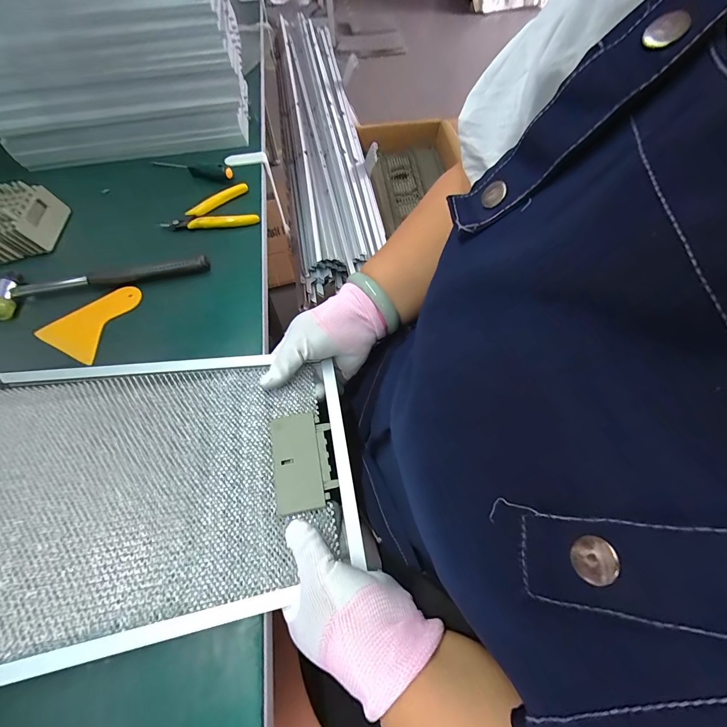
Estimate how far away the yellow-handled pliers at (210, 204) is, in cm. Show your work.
Edges: (160, 226), (248, 191)
True span across the line of sight ≈ 12.9 cm
Span in the image = √((248 − 160)² + (226 − 191)²) = 95 px
Focal length ≈ 350 px
Distance from the camera = focal length × true span ÷ span in the image = 350 × 12.9 ÷ 95 = 47.5 cm
